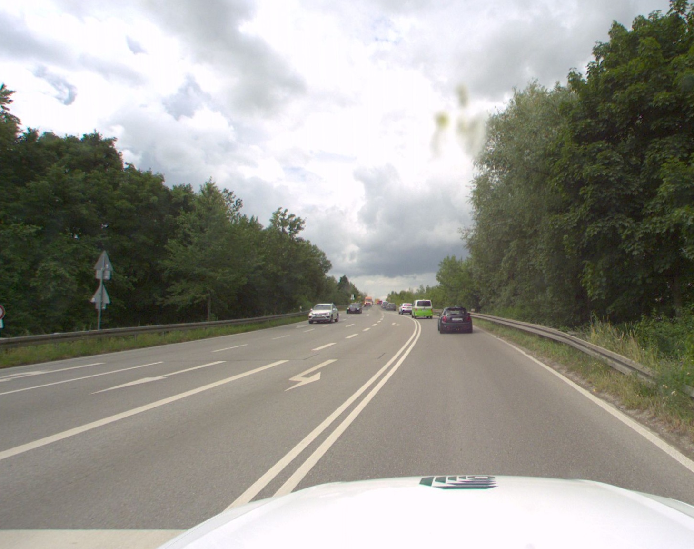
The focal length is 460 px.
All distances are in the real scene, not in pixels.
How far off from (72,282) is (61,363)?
1486 cm

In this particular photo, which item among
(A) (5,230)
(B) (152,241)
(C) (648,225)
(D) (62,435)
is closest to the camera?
(D) (62,435)

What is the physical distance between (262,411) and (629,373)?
19.1 feet

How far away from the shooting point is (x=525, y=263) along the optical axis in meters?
21.0

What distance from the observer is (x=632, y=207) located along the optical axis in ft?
38.0

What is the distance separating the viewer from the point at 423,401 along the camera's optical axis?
706cm

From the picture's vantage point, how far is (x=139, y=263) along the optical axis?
35.5m

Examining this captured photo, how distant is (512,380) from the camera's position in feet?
28.2

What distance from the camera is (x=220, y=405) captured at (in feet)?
25.2

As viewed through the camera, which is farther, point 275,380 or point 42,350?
point 42,350

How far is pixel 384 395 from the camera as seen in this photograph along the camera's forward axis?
781cm

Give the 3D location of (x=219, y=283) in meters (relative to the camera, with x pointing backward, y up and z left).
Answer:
(-32.55, -0.69, 7.73)

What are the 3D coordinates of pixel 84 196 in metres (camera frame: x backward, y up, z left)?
(-34.40, 4.77, 15.97)

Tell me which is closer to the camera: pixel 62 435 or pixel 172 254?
pixel 62 435

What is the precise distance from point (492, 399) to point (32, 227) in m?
34.9

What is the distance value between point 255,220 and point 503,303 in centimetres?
3999

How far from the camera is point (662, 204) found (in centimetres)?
1095

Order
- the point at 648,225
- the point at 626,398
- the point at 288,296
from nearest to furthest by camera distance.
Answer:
the point at 626,398, the point at 648,225, the point at 288,296

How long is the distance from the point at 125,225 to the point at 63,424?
29.2 metres

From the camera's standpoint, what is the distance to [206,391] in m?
9.21

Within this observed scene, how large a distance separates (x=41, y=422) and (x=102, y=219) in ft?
92.9

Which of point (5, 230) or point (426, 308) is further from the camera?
point (426, 308)

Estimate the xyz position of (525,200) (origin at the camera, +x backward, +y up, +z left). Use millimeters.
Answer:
(-20005, 3350, -8161)
